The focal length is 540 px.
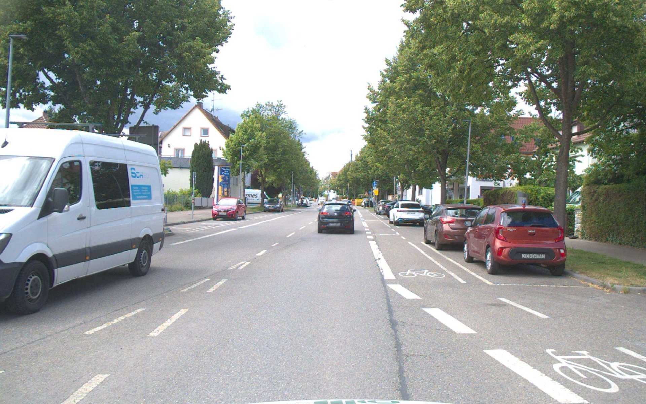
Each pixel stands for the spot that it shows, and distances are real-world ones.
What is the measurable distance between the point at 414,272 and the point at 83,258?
678cm

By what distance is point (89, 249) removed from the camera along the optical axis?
28.6ft

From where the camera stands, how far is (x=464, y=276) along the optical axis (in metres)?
11.3

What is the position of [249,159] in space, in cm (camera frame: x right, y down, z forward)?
(-792, -377, 5465)

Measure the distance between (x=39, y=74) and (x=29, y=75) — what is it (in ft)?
1.12

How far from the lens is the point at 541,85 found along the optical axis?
18033mm

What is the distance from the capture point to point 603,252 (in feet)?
50.8

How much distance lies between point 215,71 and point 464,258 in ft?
35.7

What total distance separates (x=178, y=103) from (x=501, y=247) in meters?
15.9

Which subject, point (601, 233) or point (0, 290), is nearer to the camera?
point (0, 290)

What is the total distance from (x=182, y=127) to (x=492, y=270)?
5599cm

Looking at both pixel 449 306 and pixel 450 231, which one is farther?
pixel 450 231

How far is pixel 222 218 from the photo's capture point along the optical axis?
122 feet

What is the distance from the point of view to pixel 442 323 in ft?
22.8

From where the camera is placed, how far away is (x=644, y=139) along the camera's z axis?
18490 millimetres

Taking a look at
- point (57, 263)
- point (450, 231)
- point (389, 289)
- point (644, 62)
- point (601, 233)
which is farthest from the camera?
point (601, 233)

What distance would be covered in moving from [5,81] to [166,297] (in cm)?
1334

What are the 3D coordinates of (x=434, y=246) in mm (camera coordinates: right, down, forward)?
(3711, 1605, 18960)

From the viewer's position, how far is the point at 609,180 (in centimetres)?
2028

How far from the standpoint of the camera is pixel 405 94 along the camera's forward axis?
3317 cm

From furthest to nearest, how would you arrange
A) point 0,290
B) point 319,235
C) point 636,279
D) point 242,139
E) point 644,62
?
1. point 242,139
2. point 319,235
3. point 644,62
4. point 636,279
5. point 0,290

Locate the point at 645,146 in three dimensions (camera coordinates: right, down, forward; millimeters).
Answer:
(11680, -1832, 20000)
